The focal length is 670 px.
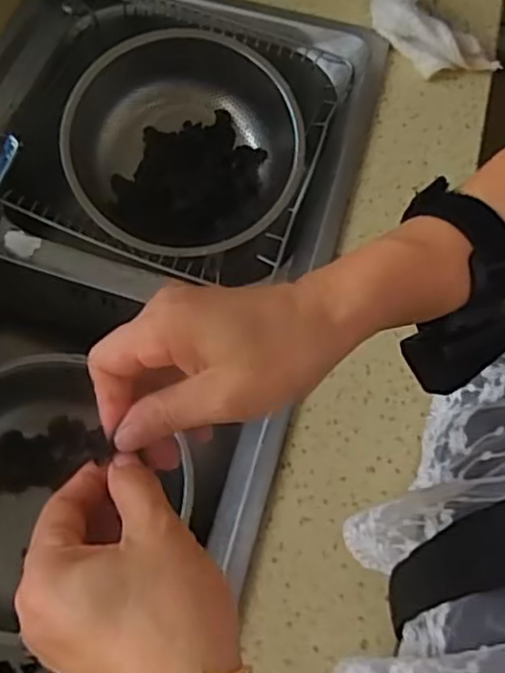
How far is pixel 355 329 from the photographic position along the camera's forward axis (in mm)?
296

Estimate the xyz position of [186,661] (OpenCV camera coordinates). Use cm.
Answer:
(-2.2, 10.2, 22.9)

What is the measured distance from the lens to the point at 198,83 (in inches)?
25.57

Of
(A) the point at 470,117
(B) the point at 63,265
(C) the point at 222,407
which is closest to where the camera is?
(C) the point at 222,407

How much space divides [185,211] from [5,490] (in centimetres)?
30.9

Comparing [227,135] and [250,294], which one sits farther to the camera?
[227,135]

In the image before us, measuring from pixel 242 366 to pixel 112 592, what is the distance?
9.4 centimetres

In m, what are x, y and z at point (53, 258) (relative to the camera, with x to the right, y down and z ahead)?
(-0.179, -0.070, 0.578)

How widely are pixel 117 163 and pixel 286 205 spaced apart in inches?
7.27

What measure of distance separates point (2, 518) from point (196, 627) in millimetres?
407

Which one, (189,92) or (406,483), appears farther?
(189,92)

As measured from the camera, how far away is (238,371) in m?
0.277

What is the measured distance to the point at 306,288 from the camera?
303 mm

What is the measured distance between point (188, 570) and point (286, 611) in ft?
0.801

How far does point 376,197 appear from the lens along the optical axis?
597 mm

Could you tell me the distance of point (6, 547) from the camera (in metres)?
0.578

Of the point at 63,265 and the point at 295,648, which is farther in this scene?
the point at 63,265

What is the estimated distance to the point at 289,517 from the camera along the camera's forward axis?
493 millimetres

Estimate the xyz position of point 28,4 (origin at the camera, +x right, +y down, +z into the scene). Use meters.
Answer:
(-0.250, -0.370, 0.681)

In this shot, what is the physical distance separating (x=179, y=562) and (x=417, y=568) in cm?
18.6

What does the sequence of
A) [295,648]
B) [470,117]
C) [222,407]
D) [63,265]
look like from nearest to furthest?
[222,407]
[295,648]
[63,265]
[470,117]

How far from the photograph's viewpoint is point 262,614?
0.470m

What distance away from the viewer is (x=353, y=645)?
18.38 inches
